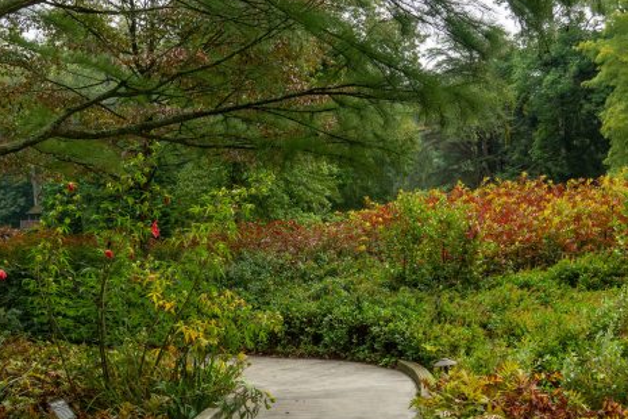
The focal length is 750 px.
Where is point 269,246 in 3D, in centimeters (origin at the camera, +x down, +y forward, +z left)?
(70, 1405, 84)

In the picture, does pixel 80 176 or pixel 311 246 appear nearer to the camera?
pixel 80 176

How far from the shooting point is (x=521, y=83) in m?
30.1

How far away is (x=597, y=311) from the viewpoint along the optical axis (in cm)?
712

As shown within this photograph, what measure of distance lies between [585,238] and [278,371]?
5.08 m

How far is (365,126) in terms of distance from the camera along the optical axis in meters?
4.22

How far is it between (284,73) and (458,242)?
6347mm

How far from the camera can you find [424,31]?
4374 mm

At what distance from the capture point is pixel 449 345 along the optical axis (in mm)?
8193

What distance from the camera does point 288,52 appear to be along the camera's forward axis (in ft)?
29.3

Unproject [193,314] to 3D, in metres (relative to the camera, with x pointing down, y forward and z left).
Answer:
(0.83, 5.93, 0.96)

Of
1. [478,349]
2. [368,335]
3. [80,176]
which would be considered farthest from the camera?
[368,335]

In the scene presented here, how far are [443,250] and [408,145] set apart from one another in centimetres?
721

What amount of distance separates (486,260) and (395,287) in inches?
57.3

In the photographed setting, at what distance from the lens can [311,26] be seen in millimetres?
3859

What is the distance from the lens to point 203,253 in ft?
19.1

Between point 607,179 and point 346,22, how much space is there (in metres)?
9.96

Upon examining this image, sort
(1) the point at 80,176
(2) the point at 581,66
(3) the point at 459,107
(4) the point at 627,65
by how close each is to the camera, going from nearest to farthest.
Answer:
(3) the point at 459,107 < (1) the point at 80,176 < (4) the point at 627,65 < (2) the point at 581,66

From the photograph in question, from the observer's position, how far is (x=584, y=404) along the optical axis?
462 cm

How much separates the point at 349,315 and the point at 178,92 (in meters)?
5.65

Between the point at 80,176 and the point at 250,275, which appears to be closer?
the point at 80,176

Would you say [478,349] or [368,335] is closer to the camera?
[478,349]

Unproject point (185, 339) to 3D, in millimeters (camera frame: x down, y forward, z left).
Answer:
(1043, 5951, 1024)
